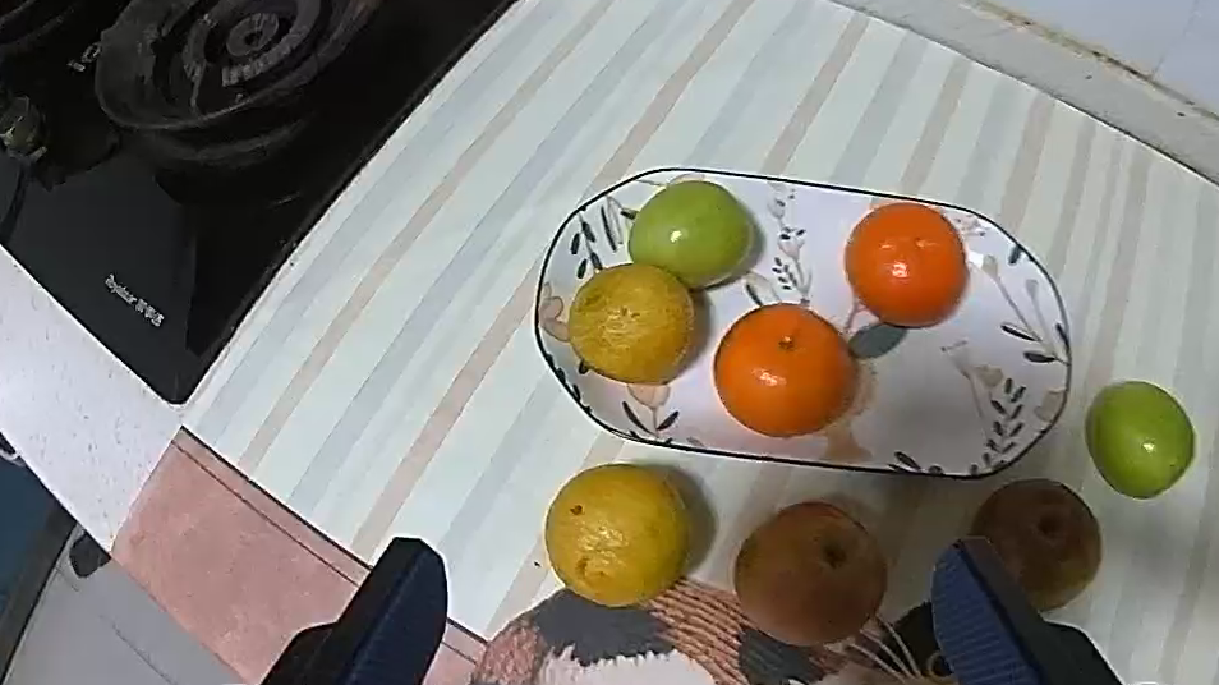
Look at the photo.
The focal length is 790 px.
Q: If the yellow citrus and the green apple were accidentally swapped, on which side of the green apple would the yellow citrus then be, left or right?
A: Right
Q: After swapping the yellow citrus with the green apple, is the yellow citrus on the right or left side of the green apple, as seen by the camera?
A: Right
